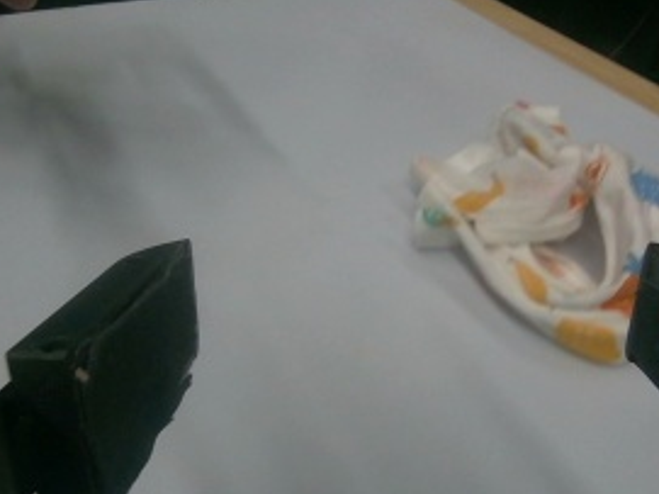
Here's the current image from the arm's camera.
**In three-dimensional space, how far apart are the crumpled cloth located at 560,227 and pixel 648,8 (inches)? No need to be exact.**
62 inches

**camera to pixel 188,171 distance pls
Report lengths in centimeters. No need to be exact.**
34 centimeters

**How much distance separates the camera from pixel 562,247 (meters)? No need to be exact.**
0.28 meters

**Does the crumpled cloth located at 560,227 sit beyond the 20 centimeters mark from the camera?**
yep

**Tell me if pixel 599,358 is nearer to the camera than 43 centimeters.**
yep

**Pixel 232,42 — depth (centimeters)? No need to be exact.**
47 centimeters

